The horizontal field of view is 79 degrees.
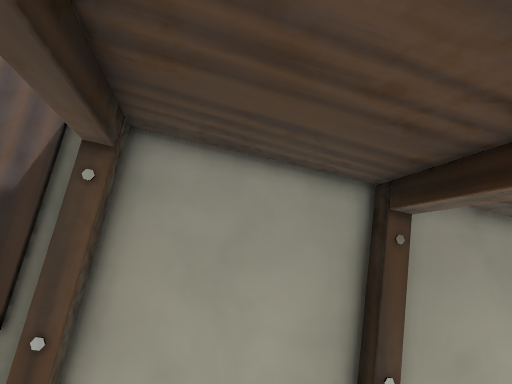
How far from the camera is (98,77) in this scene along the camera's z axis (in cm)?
31.4

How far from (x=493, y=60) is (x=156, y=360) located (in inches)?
19.70

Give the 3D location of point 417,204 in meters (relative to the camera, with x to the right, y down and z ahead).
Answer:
(0.231, 0.018, 0.441)

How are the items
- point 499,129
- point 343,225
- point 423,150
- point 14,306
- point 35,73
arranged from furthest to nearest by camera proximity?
point 343,225
point 14,306
point 423,150
point 499,129
point 35,73

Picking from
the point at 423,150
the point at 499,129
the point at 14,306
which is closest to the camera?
the point at 499,129

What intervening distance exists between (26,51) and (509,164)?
44.2cm

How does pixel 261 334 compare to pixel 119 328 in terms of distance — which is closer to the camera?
pixel 119 328

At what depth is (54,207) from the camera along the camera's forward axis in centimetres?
43.9

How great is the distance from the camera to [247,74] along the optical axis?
288 mm

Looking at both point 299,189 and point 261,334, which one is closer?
point 261,334

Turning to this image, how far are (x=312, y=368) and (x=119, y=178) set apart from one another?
1.364 ft

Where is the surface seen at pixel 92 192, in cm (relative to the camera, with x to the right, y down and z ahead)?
(-21.6, 0.1, 40.9)

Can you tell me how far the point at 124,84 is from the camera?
0.349 meters

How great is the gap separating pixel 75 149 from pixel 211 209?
0.219 metres

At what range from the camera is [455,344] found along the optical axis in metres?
0.539

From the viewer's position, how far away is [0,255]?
40.5 centimetres

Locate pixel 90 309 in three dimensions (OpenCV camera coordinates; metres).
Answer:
(-0.229, 0.163, 0.427)

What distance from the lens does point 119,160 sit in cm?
45.7

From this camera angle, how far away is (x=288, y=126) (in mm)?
381

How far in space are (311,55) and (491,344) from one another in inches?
24.43

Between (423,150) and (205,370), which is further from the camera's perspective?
(205,370)

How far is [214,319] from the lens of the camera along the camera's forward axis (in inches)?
18.11

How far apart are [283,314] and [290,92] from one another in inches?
13.42
